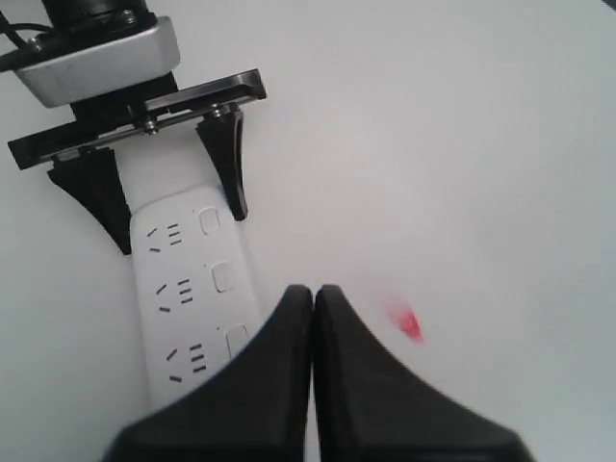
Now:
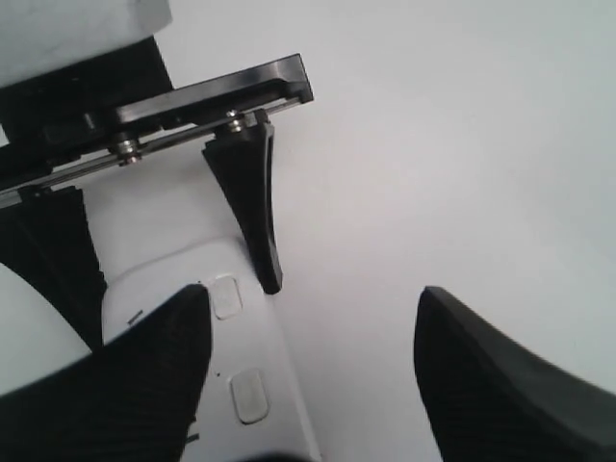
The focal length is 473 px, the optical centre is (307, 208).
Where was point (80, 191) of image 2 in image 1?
[112, 150]
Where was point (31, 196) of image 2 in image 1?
[85, 153]
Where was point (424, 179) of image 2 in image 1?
[347, 149]
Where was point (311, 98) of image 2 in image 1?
[265, 96]
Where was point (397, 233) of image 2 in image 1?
[326, 185]
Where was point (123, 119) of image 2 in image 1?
[148, 108]
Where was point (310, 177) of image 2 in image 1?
[270, 145]
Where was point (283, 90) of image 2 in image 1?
[247, 91]
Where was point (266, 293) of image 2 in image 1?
[236, 220]
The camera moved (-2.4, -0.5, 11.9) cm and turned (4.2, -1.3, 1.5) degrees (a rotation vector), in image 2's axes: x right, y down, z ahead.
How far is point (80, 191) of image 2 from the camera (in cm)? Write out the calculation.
Same point in image 1: (112, 150)
Lens distortion: small
Corrected for the turn = (112, 150) rotated by (-4.2, 1.3, -1.5) degrees = (125, 190)
Shift in x = 125 - 80 = 45 px
Pixels from centre = 125 - 307 = -182 px
Depth = (focal length · move right - pixels from centre · move ahead) / shift = (473 · (-2.4) - (-182) · 11.9) / 45 = (-1135.2 - (-2165.8)) / 45 = 1030.6 / 45 = 22.9 cm
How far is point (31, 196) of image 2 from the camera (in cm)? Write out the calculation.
Same point in image 1: (85, 153)
Lens distortion: small
Corrected for the turn = (85, 153) rotated by (-4.2, 1.3, -1.5) degrees = (98, 194)
Shift in x = 98 - 31 = 67 px
Pixels from centre = 98 - 307 = -209 px
Depth = (focal length · move right - pixels from centre · move ahead) / shift = (473 · (-2.4) - (-209) · 11.9) / 67 = (-1135.2 - (-2487.1)) / 67 = 1351.9 / 67 = 20.2 cm
